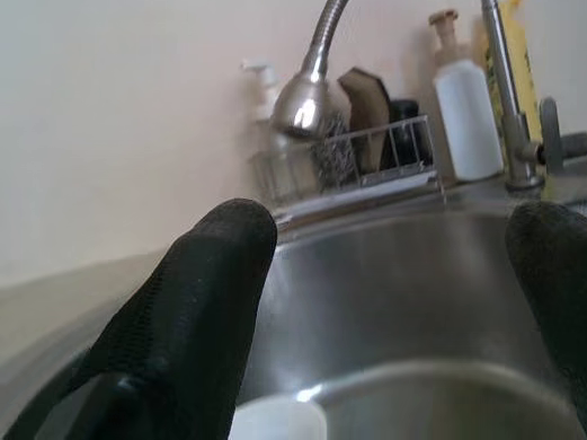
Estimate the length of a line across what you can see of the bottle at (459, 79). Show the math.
Physical size ≈ 18.5 cm
Opposite edges: (444, 11), (482, 178)
Size in pixels = sqrt((482 - 444)^2 + (178 - 11)^2) = 171 px
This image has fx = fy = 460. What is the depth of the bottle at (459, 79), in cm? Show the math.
Depth = focal length * physical size / size in pixels = 460 * 18.5 / 171 = 49.8 cm
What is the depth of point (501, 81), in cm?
44.2
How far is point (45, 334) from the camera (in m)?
0.36
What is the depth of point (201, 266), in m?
0.07
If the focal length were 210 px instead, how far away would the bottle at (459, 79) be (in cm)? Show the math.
Depth = focal length * physical size / size in pixels = 210 * 18.5 / 171 = 22.7 cm
